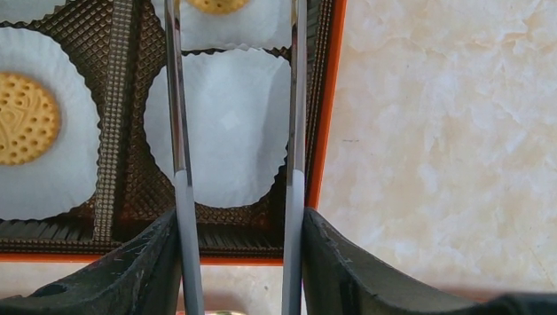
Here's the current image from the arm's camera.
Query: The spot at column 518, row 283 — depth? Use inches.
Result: In camera coordinates, the spot at column 518, row 283 has a depth of 13.5 inches.
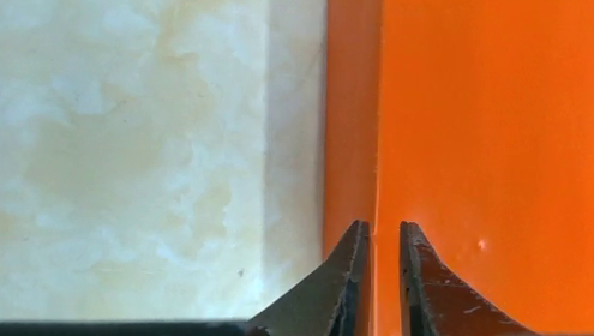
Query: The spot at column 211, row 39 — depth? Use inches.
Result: In camera coordinates, the spot at column 211, row 39 has a depth of 9.6 inches.
